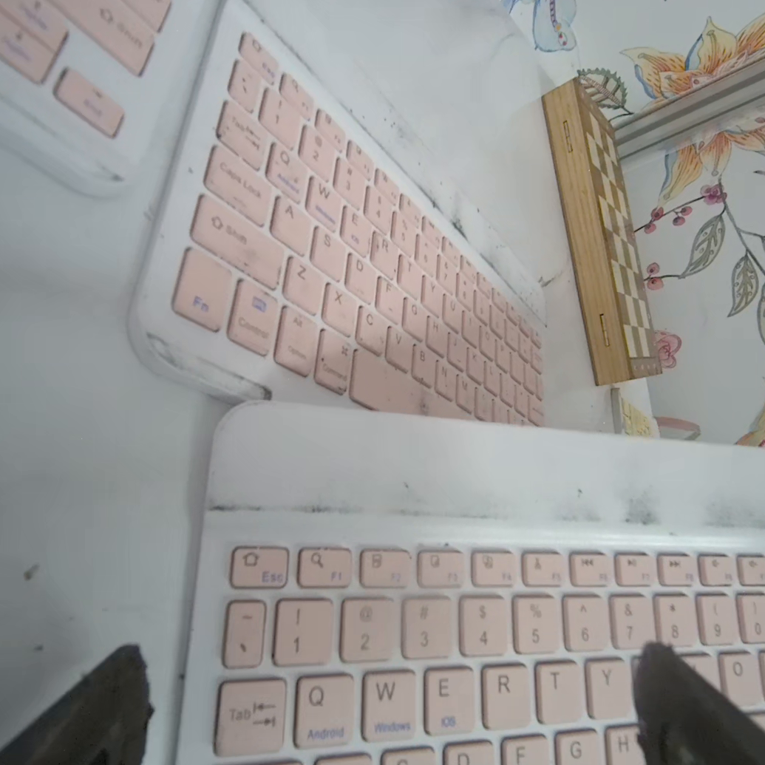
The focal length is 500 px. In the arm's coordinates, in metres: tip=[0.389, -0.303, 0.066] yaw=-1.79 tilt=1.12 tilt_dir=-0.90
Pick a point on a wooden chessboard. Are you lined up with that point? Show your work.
Wooden chessboard: pixel (580, 131)
Where the gripper would land if lowered straight down: (283, 656)
Offset right in the picture ≈ 0.272 m
Offset up in the picture ≈ 0.336 m
Picture right, in the arm's axes = (cos(yaw), sin(yaw)) = (cos(-1.79), sin(-1.79)) = (-0.217, -0.976)
Picture up, in the arm's axes = (-sin(yaw), cos(yaw)) = (0.976, -0.217)
Move = offset right × picture right + offset up × picture up = 0.272 × (-0.217, -0.976) + 0.336 × (0.976, -0.217) = (0.269, -0.338) m
New position = tip + move = (0.389, -0.303) + (0.269, -0.338) = (0.658, -0.641) m
Distance to move = √(0.269² + (-0.338)²) = 0.432 m
Lined up (within 0.02 m)? 0.432 ≥ 0.02, so no
